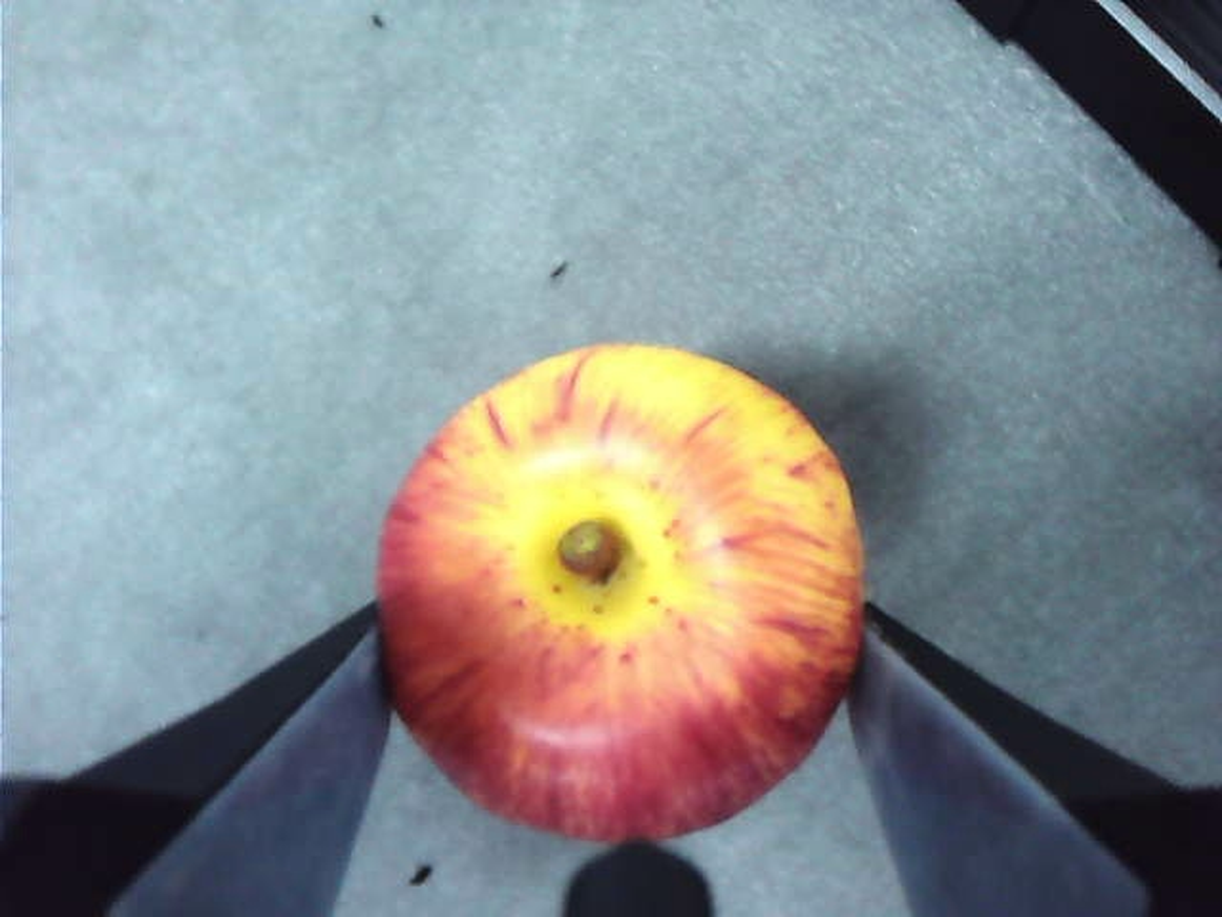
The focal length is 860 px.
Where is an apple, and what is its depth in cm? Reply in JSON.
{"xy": [621, 554], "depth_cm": 10.7}
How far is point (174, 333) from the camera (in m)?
0.185
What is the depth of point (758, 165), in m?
0.181
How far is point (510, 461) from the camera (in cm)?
11.2
